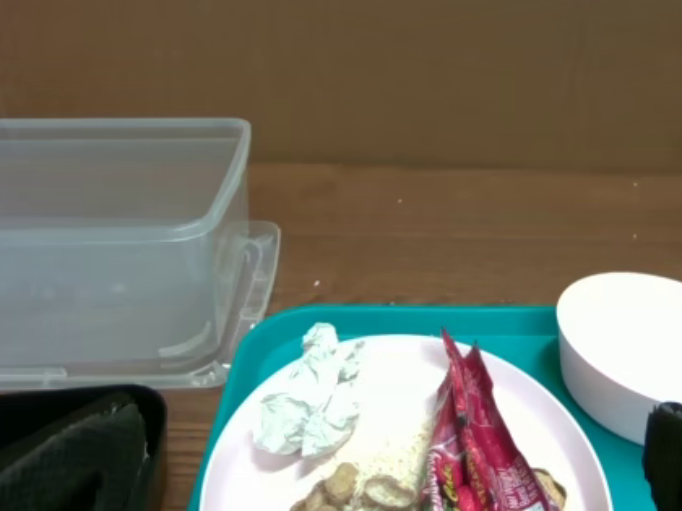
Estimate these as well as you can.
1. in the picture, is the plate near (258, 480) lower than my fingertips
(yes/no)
Yes
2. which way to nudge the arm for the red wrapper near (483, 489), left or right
Right
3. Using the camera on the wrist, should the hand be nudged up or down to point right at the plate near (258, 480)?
Down
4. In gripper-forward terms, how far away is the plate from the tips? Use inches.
About 4.1 in
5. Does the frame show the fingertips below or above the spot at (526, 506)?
Above
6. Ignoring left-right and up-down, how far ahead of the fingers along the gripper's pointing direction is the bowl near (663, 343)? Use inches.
About 8.1 in
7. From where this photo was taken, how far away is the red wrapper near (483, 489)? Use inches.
About 8.7 in
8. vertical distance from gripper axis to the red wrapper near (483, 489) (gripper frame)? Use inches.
Down: 4.7 in
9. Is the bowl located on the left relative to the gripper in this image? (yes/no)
No
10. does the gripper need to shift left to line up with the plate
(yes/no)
Yes
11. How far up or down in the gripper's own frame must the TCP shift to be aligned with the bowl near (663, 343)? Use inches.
Down: 5.5 in
